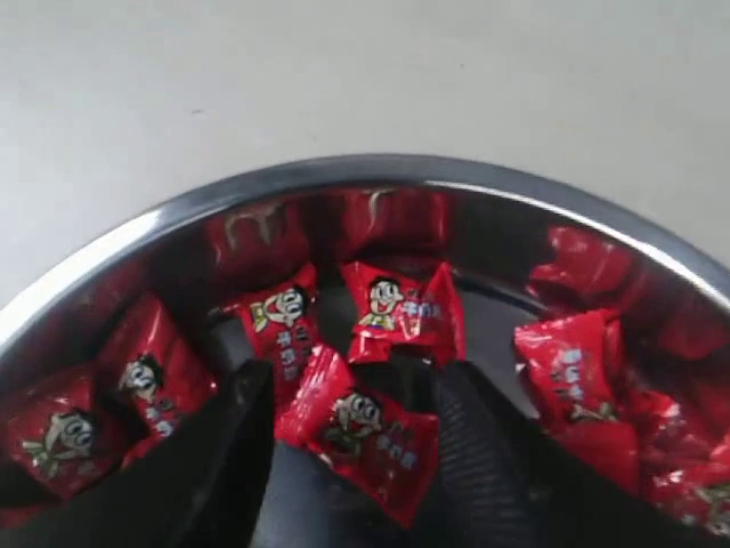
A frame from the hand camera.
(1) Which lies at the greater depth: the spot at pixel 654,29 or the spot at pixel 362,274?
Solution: The spot at pixel 654,29
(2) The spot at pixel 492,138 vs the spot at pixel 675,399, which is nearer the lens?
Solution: The spot at pixel 675,399
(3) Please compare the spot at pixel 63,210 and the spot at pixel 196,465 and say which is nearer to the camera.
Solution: The spot at pixel 196,465
